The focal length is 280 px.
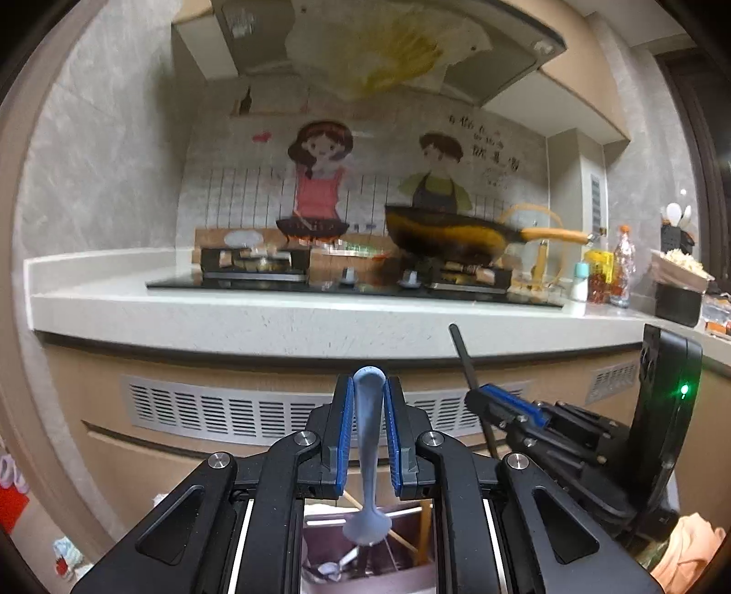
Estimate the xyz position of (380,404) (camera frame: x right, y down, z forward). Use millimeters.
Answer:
(6, 42, 119)

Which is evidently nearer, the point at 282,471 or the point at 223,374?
the point at 282,471

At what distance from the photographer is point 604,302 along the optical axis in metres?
0.687

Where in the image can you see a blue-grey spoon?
(367, 530)

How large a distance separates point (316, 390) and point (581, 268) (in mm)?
828

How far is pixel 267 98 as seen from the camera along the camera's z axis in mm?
690

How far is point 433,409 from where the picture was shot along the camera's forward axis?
34.2 centimetres

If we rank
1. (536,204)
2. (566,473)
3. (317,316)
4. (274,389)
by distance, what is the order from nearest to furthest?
(566,473), (317,316), (274,389), (536,204)

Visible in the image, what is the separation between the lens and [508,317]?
0.307m

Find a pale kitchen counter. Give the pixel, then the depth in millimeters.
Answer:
[293, 320], 263 millimeters

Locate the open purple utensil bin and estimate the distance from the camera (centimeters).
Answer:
[407, 546], 24.2 centimeters

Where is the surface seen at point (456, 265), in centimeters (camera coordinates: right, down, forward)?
(18.8, -9.1, 56.0)

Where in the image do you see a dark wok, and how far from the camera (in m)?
(448, 233), 0.504 m

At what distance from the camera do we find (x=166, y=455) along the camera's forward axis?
0.296 metres

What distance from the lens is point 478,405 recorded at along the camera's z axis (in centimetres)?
17.9

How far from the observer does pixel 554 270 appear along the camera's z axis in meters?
0.927

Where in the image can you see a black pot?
(676,302)

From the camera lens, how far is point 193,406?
0.284m

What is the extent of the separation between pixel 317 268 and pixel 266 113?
0.553 m

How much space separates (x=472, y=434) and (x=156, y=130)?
97.0 centimetres

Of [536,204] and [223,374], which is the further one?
[536,204]

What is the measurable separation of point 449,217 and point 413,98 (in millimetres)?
625
